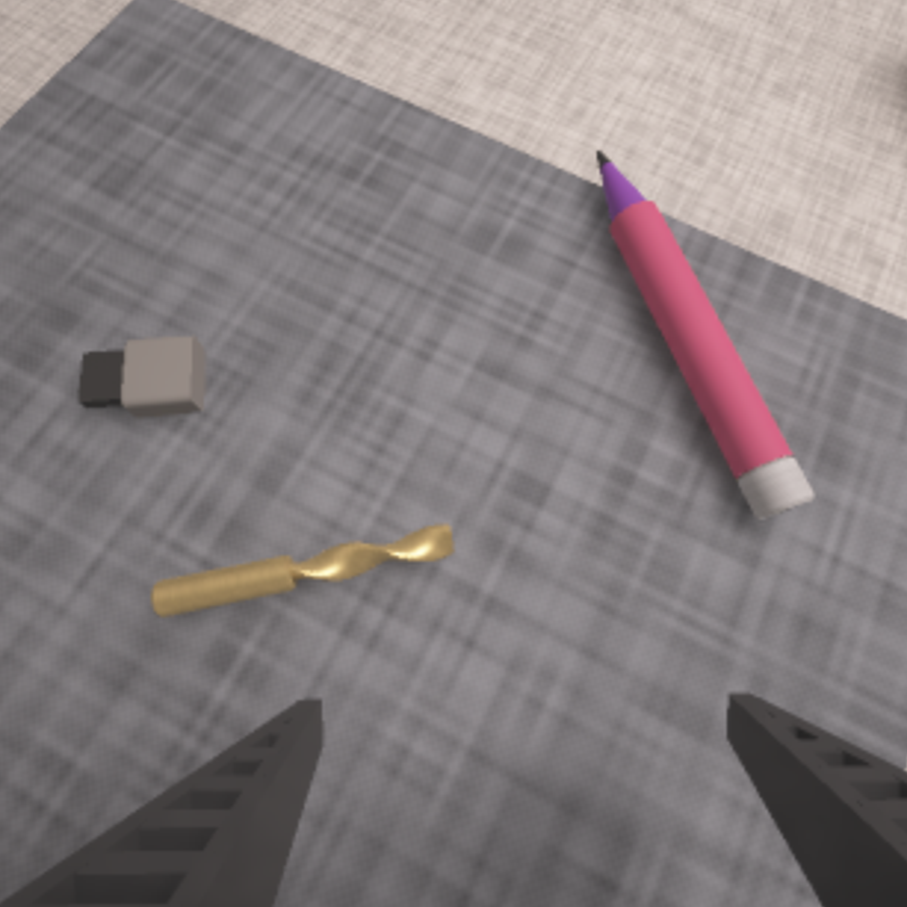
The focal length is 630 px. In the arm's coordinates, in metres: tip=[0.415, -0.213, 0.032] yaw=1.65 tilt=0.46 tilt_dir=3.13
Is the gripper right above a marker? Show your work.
Marker: pixel (704, 353)
Where the gripper would land: (506, 706)
Offset right in the picture ≈ 0.058 m
Offset up in the picture ≈ 0.093 m
Picture right, in the arm's axes = (cos(yaw), sin(yaw)) = (cos(1.65), sin(1.65)) = (-0.079, 0.997)
Picture up, in the arm's axes = (-sin(yaw), cos(yaw)) = (-0.997, -0.079)
Move = offset right × picture right + offset up × picture up = 0.058 × (-0.079, 0.997) + 0.093 × (-0.997, -0.079) = (-0.097, 0.050) m
New position = tip + move = (0.415, -0.213) + (-0.097, 0.050) = (0.318, -0.163) m
Length of the move = √((-0.097)² + 0.050²) = 0.109 m
Lined up (within 0.02 m)? 0.109 ≥ 0.02, so no
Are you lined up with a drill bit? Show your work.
Drill bit: pixel (285, 571)
Where the gripper would land: (506, 706)
Offset right in the picture ≈ -0.057 m
Offset up in the picture ≈ 0.033 m
Picture right, in the arm's axes = (cos(yaw), sin(yaw)) = (cos(1.65), sin(1.65)) = (-0.079, 0.997)
Picture up, in the arm's axes = (-sin(yaw), cos(yaw)) = (-0.997, -0.079)
Move = offset right × picture right + offset up × picture up = -0.057 × (-0.079, 0.997) + 0.033 × (-0.997, -0.079) = (-0.028, -0.059) m
New position = tip + move = (0.415, -0.213) + (-0.028, -0.059) = (0.387, -0.272) m
Length of the move = √((-0.028)² + (-0.059)²) = 0.065 m
Lined up (within 0.02 m)? 0.065 ≥ 0.02, so no
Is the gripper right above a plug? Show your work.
Plug: pixel (146, 376)
Where the gripper would land: (506, 706)
Offset right in the picture ≈ -0.099 m
Offset up in the picture ≈ 0.086 m
Picture right, in the arm's axes = (cos(yaw), sin(yaw)) = (cos(1.65), sin(1.65)) = (-0.079, 0.997)
Picture up, in the arm's axes = (-sin(yaw), cos(yaw)) = (-0.997, -0.079)
Move = offset right × picture right + offset up × picture up = -0.099 × (-0.079, 0.997) + 0.086 × (-0.997, -0.079) = (-0.078, -0.105) m
New position = tip + move = (0.415, -0.213) + (-0.078, -0.105) = (0.337, -0.318) m
Length of the move = √((-0.078)² + (-0.105)²) = 0.131 m
Lined up (within 0.02 m)? 0.131 ≥ 0.02, so no
